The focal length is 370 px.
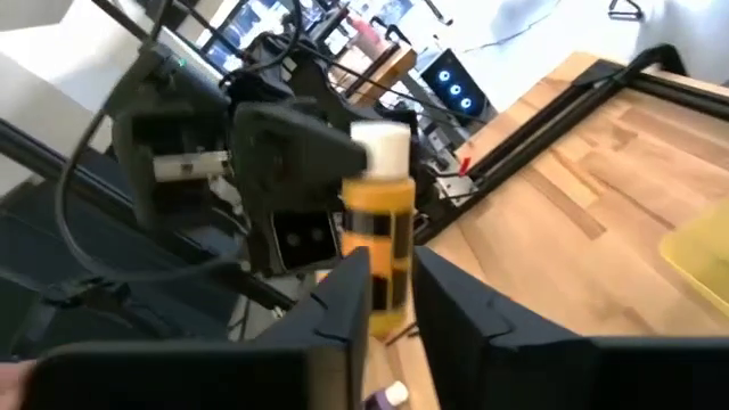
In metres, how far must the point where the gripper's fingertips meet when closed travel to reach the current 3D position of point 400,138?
0.066

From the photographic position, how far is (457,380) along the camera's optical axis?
0.071m

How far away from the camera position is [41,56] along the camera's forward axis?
3.063 m

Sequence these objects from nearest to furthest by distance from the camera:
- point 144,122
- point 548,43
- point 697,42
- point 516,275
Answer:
point 144,122 < point 516,275 < point 697,42 < point 548,43

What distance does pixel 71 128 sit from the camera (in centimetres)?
308.7

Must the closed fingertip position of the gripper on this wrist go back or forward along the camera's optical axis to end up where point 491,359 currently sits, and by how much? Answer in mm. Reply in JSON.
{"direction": "back", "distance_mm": 53}

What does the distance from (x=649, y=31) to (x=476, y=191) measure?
1.825m

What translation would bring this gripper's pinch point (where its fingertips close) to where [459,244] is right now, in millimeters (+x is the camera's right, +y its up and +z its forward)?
(157, -57, 535)

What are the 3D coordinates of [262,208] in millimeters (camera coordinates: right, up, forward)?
(-53, -4, 197)

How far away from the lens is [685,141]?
466 millimetres

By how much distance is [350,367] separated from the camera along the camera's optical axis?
0.227 feet

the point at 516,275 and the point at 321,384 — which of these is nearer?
the point at 321,384

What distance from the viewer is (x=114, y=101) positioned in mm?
232

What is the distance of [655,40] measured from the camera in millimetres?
1727

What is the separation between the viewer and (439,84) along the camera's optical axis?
2211mm

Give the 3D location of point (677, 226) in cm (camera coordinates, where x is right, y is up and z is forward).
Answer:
(35.6, -2.9, 41.6)

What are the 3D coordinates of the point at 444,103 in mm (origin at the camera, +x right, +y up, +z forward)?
(498, 592, 2250)

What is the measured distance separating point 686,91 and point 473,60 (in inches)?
102.69

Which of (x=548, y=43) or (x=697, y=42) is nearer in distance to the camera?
(x=697, y=42)

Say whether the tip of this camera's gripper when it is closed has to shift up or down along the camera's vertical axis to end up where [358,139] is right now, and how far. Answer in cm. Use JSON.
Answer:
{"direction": "up", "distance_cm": 4.5}

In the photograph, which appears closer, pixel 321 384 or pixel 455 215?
pixel 321 384

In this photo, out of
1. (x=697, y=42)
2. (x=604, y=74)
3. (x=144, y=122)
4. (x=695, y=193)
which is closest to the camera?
(x=144, y=122)

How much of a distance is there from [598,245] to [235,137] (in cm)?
46.5

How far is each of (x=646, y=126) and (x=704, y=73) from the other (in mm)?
1386

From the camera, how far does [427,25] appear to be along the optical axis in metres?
3.858

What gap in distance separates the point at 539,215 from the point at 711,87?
0.867 ft

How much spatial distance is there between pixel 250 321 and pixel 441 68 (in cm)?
235.2
